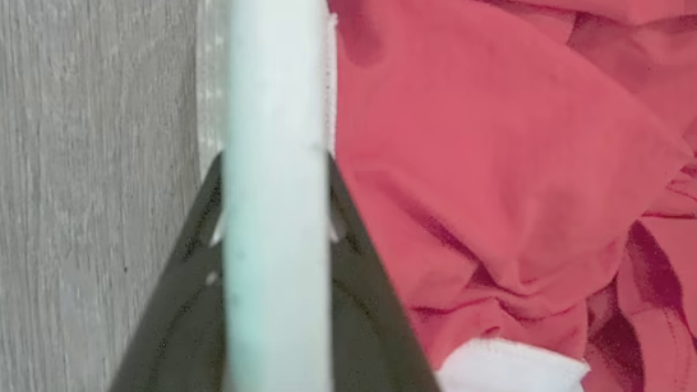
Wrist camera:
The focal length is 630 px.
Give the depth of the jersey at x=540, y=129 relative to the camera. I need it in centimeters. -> Maybe 19.2 cm.
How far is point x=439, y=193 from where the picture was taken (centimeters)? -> Approximately 18.0 cm.
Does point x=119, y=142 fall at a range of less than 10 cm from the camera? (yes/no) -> no
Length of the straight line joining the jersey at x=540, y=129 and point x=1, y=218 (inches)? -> It's about 7.7 in.
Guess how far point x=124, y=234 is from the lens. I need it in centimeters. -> Around 24.9 cm.
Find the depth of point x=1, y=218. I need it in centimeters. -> That's 23.1 cm.
